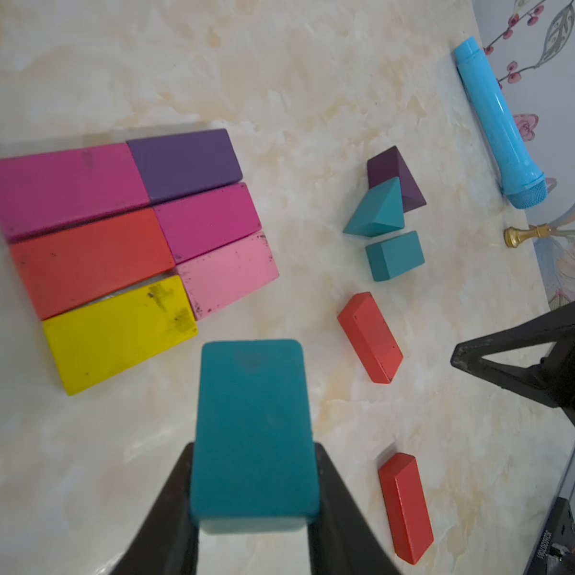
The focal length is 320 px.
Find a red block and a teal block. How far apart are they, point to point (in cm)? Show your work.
Red block: at (361, 318), depth ≈ 23.3 cm
Teal block: at (246, 500), depth ≈ 7.0 cm
Difference across the image ≈ 8.0 cm
Depth difference = 23.3 − 7.0 = 16.3 cm
Distance = √(difference across the image² + depth difference²) = √(8.0² + 16.3²) = 18.2 cm
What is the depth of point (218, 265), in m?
0.172
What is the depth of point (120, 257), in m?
0.144
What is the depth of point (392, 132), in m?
0.326
